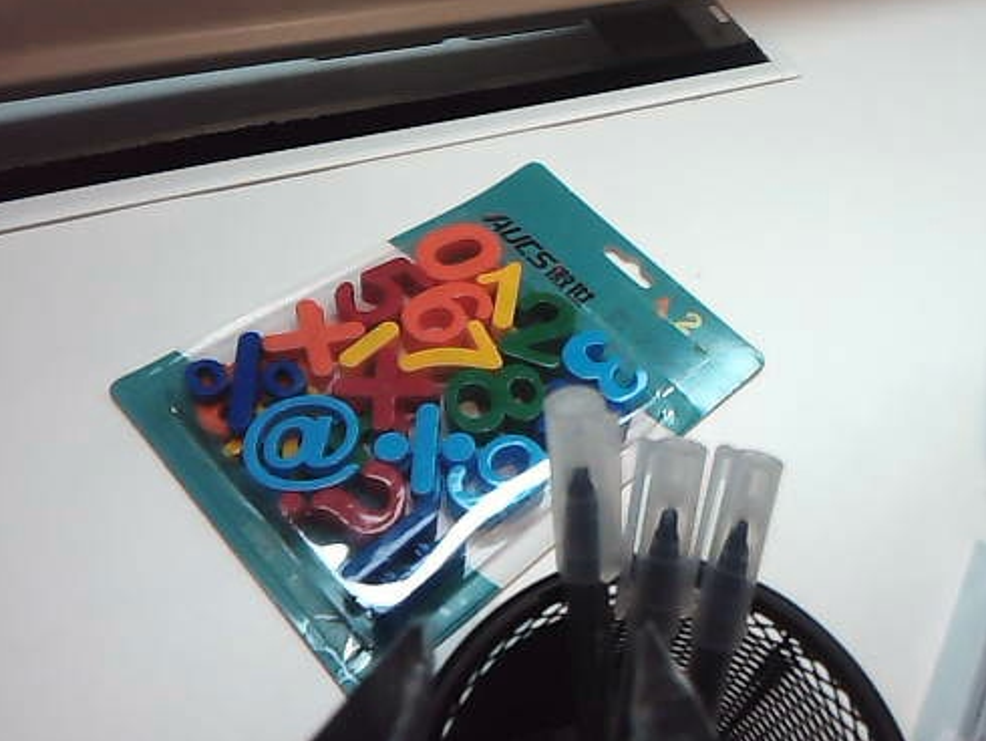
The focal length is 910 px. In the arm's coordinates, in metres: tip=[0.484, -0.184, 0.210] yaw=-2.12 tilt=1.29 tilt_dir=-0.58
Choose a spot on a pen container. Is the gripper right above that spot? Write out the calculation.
Pen container: at (801, 711)
Spot straight below the gripper: below the picture
Offset right in the picture ≈ 0.055 m
Offset up in the picture ≈ 0.031 m
Picture right, in the arm's axes = (cos(yaw), sin(yaw)) = (cos(-2.12), sin(-2.12)) = (-0.522, -0.853)
Picture up, in the arm's axes = (-sin(yaw), cos(yaw)) = (0.853, -0.522)
Move = offset right · picture right + offset up · picture up = 0.055 · (-0.522, -0.853) + 0.031 · (0.853, -0.522) = (-0.002, -0.063) m
New position = tip + move = (0.484, -0.184) + (-0.002, -0.063) = (0.482, -0.247) m
Length of the move = √((-0.002)² + (-0.063)²) = 0.063 m
Lined up (within 0.02 m)? 0.063 ≥ 0.02, so no
